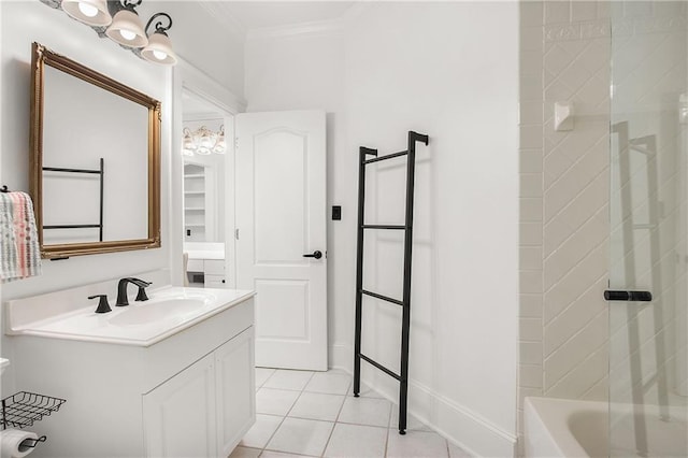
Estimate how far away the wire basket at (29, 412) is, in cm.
121.9
